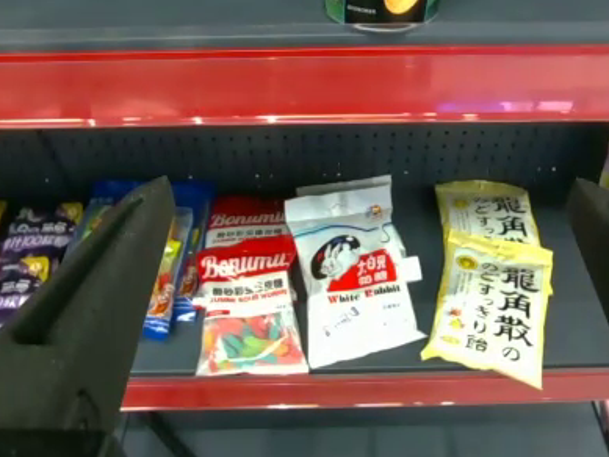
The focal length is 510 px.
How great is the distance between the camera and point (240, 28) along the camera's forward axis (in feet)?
0.896

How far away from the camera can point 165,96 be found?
0.911 feet

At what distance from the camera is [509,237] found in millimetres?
671

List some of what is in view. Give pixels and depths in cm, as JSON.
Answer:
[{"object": "white bag", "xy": [354, 284], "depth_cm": 61.6}]

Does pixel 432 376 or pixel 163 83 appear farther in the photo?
pixel 432 376

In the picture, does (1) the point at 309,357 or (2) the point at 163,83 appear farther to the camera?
(1) the point at 309,357

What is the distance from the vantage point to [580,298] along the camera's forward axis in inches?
24.97

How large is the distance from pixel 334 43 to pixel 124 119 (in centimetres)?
12.1

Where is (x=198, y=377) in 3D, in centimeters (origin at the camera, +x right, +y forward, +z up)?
(-12.0, 59.1, -16.9)

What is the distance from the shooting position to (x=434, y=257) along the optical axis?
67.2 cm

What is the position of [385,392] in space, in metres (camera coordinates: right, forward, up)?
(0.093, 0.587, -0.187)

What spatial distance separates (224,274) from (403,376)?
0.241 metres

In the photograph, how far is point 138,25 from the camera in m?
0.281

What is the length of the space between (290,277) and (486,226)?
0.276m

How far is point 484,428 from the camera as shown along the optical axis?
912mm

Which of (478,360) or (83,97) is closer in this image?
(83,97)

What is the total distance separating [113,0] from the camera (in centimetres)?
30.7

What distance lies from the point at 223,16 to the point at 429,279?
45.5 centimetres
